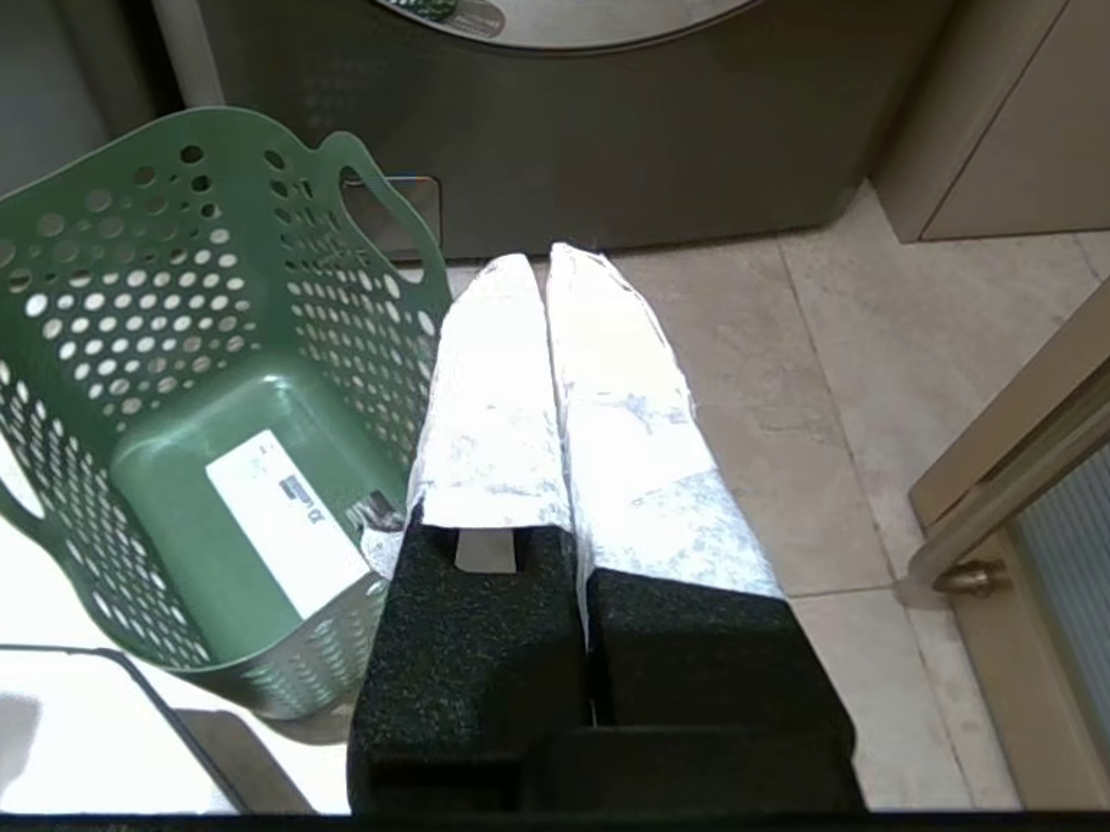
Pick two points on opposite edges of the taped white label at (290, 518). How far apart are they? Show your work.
True span ~ 6.8 cm
Endpoints: (253, 544), (319, 499)
Apparent span = sqrt((319 - 253)**2 + (544 - 499)**2) = 80 px
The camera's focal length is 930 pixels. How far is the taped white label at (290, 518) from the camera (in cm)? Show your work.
Depth = focal length * true span / apparent span = 930 * 6.8 / 80 = 79.0 cm
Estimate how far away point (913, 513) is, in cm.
81.4
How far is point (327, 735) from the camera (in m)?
0.71
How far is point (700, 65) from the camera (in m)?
0.77
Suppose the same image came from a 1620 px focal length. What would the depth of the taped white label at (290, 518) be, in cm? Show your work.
Depth = focal length * true span / apparent span = 1620 * 6.8 / 80 = 137.7 cm
